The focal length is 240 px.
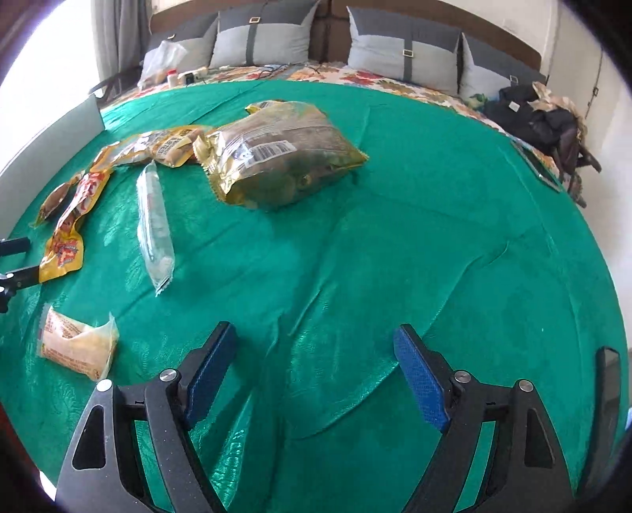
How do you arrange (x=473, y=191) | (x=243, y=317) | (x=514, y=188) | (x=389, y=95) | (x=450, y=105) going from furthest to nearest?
1. (x=450, y=105)
2. (x=389, y=95)
3. (x=514, y=188)
4. (x=473, y=191)
5. (x=243, y=317)

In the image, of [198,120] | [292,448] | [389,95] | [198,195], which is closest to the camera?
[292,448]

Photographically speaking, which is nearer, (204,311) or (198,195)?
(204,311)

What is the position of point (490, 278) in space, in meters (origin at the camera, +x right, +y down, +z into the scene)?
(0.134, 0.013, 0.146)

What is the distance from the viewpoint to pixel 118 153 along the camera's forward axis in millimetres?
214

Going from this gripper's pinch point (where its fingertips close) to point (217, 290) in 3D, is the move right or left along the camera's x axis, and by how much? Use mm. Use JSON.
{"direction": "left", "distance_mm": 56}

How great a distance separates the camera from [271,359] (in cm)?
11.3

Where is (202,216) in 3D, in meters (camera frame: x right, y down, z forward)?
(-0.082, -0.034, 0.169)

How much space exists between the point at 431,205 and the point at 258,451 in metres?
0.213

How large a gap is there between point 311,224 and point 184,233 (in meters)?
0.093

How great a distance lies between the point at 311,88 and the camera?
386mm

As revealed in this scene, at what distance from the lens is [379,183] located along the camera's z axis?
7.90 inches

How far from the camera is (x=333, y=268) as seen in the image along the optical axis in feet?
0.481

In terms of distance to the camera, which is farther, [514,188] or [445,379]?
[514,188]

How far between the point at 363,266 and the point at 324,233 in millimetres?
35

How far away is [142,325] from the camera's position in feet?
0.383

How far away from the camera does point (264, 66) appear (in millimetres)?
888

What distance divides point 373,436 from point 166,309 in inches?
5.19

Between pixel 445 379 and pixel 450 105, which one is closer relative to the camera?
pixel 445 379

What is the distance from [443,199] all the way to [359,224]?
96mm

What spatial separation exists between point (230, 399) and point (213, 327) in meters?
0.040

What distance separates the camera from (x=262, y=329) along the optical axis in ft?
0.401

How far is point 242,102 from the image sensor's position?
33.0 cm

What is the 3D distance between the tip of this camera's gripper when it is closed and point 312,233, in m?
0.065

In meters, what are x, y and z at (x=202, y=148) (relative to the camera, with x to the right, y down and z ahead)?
(-0.080, -0.083, 0.152)

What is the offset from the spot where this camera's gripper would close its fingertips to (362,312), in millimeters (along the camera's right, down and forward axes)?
(27, -8, 1)

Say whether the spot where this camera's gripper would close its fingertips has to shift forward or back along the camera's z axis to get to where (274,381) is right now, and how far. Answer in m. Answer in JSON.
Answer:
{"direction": "back", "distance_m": 0.023}
